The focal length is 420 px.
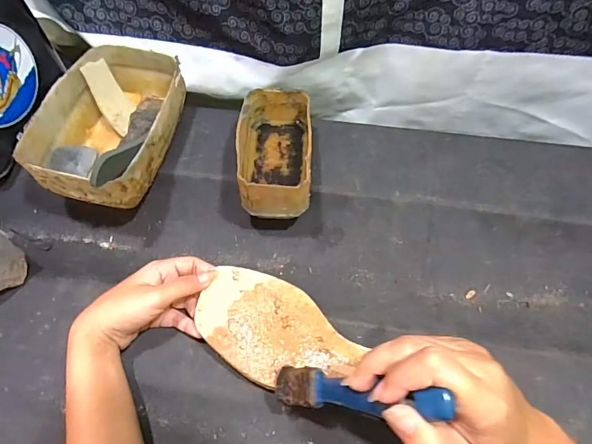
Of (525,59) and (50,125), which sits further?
(525,59)

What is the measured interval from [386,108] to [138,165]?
1.531 feet

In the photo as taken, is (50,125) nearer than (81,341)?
No

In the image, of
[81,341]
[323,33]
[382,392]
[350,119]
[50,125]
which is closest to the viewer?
[382,392]

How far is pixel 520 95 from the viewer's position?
2.199 ft

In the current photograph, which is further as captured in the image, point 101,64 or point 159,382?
point 101,64

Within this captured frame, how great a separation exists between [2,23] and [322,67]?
16.14 inches

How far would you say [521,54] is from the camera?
608 millimetres

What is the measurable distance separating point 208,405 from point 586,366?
1.073ft

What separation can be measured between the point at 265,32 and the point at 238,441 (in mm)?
497

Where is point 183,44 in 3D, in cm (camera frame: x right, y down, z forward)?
(-17.2, -26.9, 62.4)

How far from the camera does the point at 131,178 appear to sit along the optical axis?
398 millimetres

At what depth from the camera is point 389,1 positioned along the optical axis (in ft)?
1.835

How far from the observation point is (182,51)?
629mm

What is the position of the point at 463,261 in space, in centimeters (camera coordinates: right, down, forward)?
(17.1, 4.1, 44.1)

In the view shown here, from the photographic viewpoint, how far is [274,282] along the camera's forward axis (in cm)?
37.9

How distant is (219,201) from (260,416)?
0.748ft

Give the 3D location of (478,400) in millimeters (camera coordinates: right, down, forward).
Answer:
(87, 86, 205)

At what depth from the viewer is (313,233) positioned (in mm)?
460

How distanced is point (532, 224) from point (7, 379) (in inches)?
20.89

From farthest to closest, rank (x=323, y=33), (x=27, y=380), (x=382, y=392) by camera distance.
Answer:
(x=323, y=33), (x=27, y=380), (x=382, y=392)

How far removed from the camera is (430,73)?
2.109ft

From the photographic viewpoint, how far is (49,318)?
390 mm
